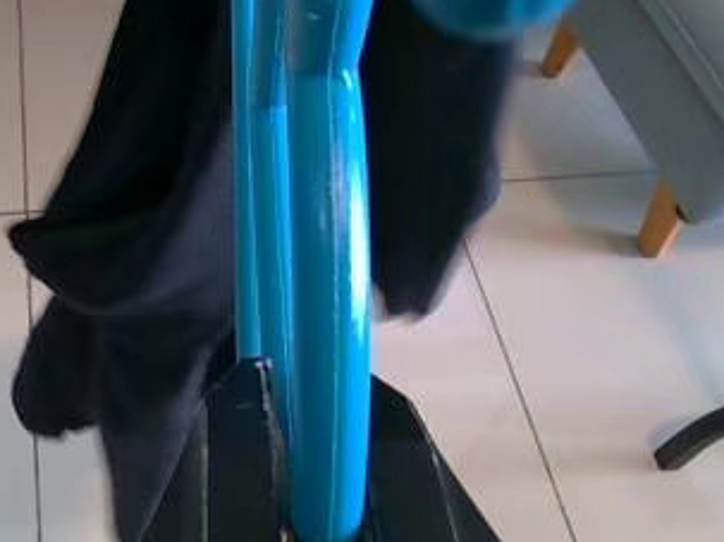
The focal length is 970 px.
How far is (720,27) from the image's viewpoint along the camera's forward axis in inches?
40.47

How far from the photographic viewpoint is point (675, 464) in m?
1.085

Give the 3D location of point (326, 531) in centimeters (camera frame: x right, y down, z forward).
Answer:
(-0.3, 1.9, 7.2)

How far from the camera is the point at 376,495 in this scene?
2.99 inches

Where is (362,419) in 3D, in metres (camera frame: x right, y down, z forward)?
(0.000, 0.011, 0.072)

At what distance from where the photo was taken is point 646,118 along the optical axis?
3.773ft

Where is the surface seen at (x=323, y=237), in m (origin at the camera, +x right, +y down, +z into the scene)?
(-0.003, -0.002, 0.069)

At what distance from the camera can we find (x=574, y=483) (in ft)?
3.498

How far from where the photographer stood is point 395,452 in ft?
0.265

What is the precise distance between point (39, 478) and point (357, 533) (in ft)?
3.177

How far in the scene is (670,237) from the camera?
1233 mm

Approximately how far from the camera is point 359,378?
0.232ft

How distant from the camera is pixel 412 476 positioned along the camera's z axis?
7.9cm
